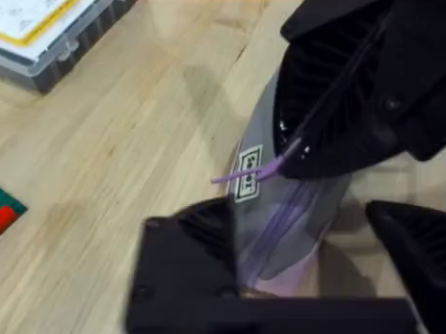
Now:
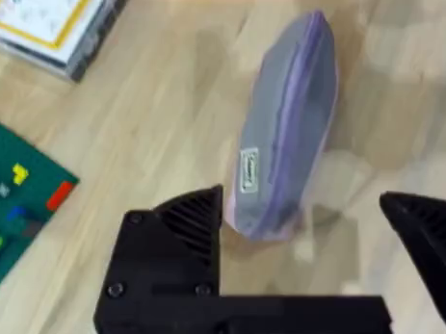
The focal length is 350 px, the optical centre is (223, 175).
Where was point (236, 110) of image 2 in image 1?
[240, 131]
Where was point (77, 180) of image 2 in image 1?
[23, 207]
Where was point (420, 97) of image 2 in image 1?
hidden
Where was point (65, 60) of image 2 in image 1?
[33, 57]
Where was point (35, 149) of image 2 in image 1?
out of view
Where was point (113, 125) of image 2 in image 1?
[83, 142]
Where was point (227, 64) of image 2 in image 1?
[227, 85]
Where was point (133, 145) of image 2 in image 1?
[108, 166]
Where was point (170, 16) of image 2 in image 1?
[162, 40]
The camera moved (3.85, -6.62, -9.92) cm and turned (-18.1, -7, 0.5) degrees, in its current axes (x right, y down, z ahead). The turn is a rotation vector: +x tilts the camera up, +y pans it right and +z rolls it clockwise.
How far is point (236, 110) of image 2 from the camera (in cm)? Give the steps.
Same point in image 1: (240, 131)
Lens distortion: small
Without the rotation = (240, 131) rotated by (18.1, 7, -0.5) degrees = (287, 8)
Parallax in y = 8 - 110 = -102 px
Pixels from centre = 8 - 175 = -167 px
Depth = (focal length · move down - pixels from centre · move ahead) / parallax = (350 · (-6.62) - (-167) · (-9.92)) / (-102) = (-2317 - 1656.64) / (-102) = -3973.64 / (-102) = 39.0 cm
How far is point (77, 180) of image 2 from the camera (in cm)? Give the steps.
Same point in image 1: (23, 207)
Lens distortion: small
Without the rotation = (23, 207) rotated by (18.1, 7, -0.5) degrees = (73, 98)
Parallax in y = 98 - 180 = -82 px
Pixels from centre = 98 - 175 = -77 px
Depth = (focal length · move down - pixels from centre · move ahead) / parallax = (350 · (-6.62) - (-77) · (-9.92)) / (-82) = (-2317 - 763.84) / (-82) = -3080.84 / (-82) = 37.6 cm
